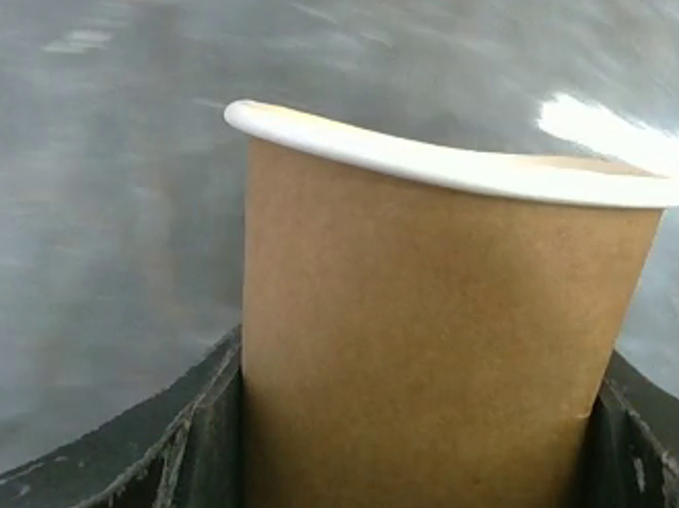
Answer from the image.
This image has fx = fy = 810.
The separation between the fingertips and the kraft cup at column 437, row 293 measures 53 millimetres.
